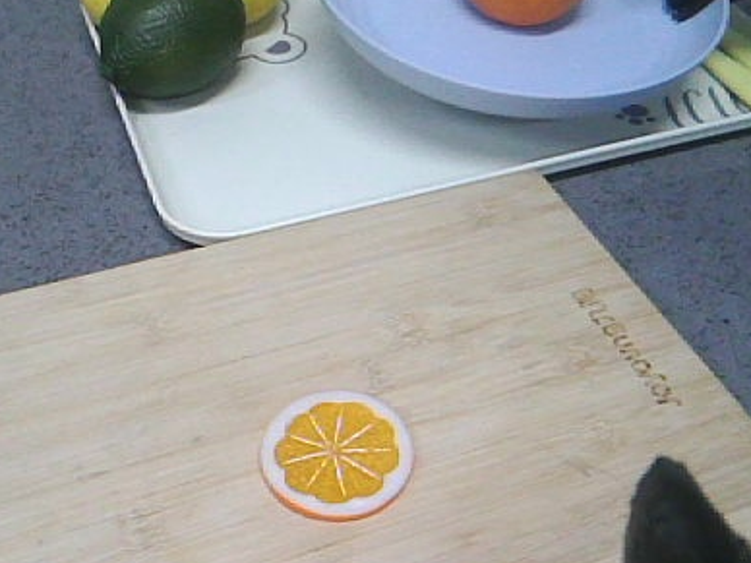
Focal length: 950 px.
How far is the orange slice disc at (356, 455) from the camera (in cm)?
35.2
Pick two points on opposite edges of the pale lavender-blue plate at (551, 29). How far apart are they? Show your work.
Actual size ≈ 20.1 cm
Endpoints: (339, 29), (724, 29)
Apparent size = 724 - 339 = 385 px
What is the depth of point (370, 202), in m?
0.455
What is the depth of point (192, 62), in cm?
50.0
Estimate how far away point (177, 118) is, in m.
0.522
